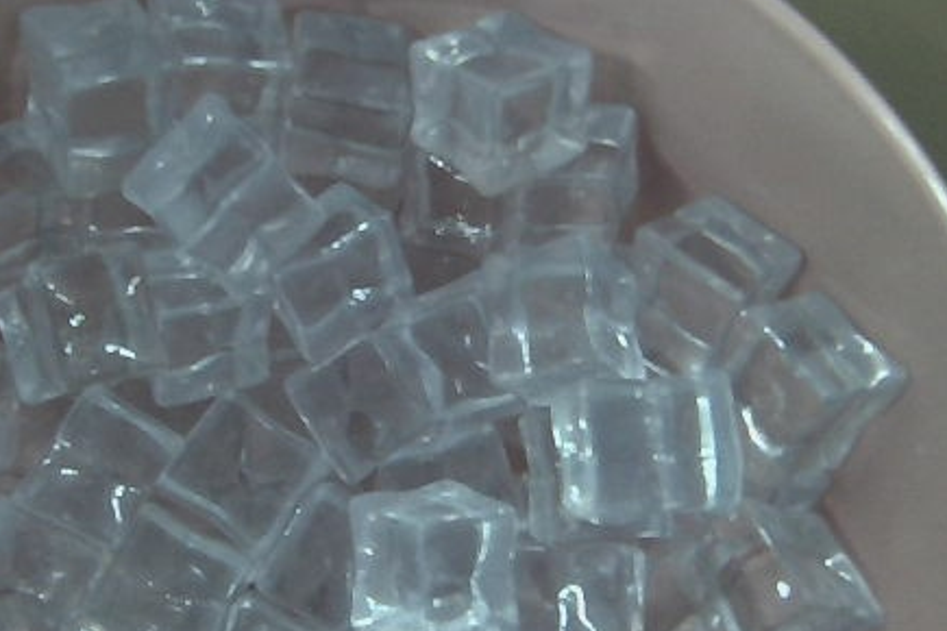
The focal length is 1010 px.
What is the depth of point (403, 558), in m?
0.174
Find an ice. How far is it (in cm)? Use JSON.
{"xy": [436, 545], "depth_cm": 17.3}
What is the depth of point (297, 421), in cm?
18.4
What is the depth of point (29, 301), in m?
0.176
